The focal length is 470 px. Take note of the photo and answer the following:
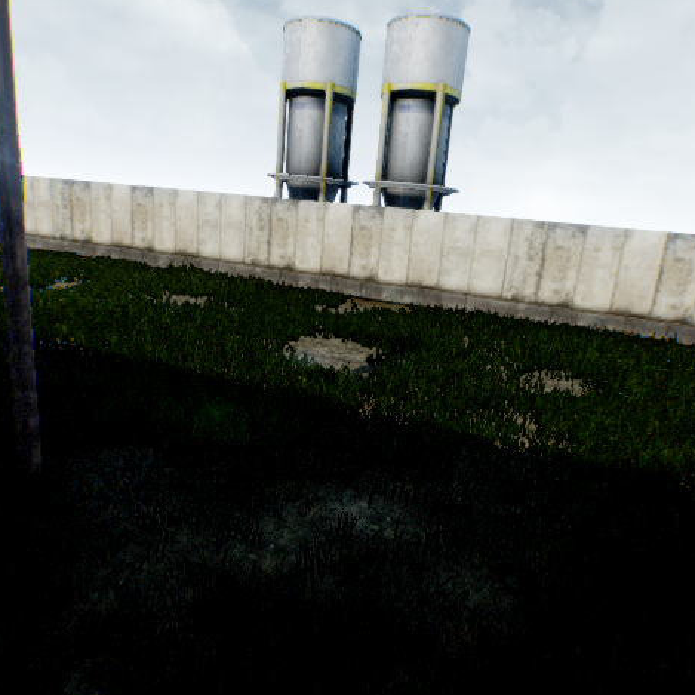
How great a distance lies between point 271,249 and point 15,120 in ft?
52.1

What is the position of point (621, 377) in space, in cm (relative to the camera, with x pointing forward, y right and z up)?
(1102, 642, -68)

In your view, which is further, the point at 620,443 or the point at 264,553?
the point at 620,443

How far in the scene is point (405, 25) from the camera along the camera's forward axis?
70.8ft

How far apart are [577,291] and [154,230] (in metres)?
18.3

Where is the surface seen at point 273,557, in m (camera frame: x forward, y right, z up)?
(4.96, -0.76, -2.13)

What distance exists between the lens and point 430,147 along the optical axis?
22739mm

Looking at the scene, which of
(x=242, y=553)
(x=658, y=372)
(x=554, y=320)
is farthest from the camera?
(x=554, y=320)

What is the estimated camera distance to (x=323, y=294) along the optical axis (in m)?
18.7

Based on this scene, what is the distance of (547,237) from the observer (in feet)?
54.0

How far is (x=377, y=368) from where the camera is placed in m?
11.1

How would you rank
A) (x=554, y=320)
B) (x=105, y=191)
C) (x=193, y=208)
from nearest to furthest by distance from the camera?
1. (x=554, y=320)
2. (x=193, y=208)
3. (x=105, y=191)

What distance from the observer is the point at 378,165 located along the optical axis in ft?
77.9

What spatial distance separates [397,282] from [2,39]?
1534cm

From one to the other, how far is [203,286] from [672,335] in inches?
648

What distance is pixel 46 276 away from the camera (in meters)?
17.7

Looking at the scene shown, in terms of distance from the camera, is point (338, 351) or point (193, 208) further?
point (193, 208)

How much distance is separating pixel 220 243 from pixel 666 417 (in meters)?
17.9

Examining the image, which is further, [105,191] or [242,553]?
[105,191]

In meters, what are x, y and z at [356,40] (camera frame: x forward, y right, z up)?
(24.08, 0.45, 16.08)

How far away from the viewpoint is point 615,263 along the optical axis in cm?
1594

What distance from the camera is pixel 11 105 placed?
4.44 metres

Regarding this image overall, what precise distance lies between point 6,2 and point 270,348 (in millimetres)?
7662
